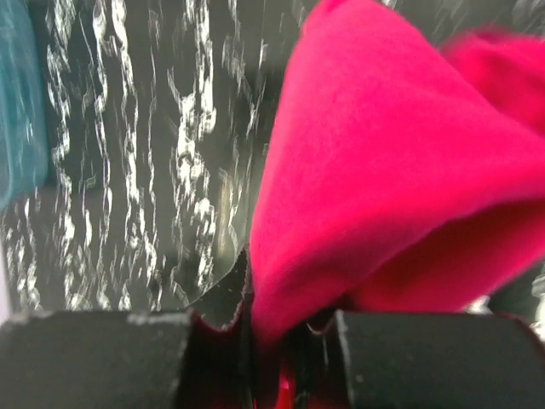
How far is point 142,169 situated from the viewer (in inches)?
18.44

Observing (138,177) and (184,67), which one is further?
(138,177)

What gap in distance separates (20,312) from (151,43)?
0.65 m

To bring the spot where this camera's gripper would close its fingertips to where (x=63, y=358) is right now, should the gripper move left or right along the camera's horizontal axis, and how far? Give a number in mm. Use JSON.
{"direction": "left", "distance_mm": 18}

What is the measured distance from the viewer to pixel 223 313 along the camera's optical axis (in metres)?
0.08

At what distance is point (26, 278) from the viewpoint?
2.210 feet

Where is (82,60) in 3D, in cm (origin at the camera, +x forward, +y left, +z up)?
(48.1, 28.2, 21.6)

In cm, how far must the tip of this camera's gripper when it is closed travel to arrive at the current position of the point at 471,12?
27.0

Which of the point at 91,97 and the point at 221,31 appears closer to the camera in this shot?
the point at 221,31

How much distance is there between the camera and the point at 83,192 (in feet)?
1.76

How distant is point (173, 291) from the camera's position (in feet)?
1.60

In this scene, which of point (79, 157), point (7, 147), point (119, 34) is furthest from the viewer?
point (7, 147)

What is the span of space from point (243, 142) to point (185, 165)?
95 mm

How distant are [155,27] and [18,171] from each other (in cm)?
36.3

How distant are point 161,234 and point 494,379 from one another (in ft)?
1.58

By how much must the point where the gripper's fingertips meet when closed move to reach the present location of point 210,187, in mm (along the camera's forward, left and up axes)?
(272, 80, 45)

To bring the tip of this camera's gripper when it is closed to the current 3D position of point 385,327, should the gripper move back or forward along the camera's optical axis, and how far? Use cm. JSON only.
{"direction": "back", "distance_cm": 11.5}

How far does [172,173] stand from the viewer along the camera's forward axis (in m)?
0.45

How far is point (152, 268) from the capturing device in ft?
1.63

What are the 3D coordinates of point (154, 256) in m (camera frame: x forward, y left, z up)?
(0.491, 0.179, -0.071)

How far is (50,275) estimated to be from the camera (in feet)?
2.07

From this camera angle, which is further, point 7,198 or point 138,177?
point 7,198

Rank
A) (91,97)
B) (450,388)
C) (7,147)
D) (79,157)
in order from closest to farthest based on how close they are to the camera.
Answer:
(450,388), (91,97), (79,157), (7,147)

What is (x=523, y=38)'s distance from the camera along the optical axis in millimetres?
259

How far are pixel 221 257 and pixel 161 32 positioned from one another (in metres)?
0.29

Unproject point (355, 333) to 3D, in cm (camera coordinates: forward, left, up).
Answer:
(3.5, -0.8, -1.3)

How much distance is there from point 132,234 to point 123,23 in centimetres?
29.2
